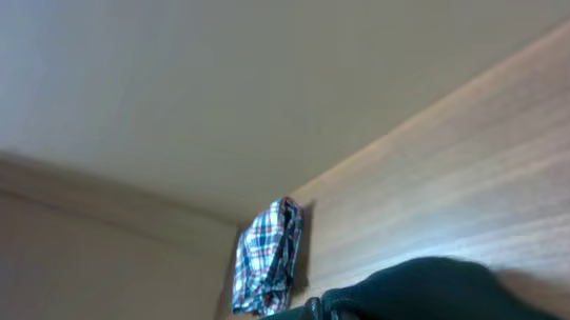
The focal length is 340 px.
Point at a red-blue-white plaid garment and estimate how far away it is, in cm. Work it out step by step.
Position in the image: (268, 246)
Edges: (256, 312), (276, 200)
Size in pixels = sqrt((276 - 256)^2 + (312 - 200)^2) = 114 px
Actual size ≈ 22.7 cm
Depth = focal length * actual size / size in pixels = 340 * 22.7 / 114 = 67.7 cm
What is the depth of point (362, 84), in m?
0.509
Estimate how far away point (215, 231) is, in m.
1.030
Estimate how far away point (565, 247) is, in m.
0.301
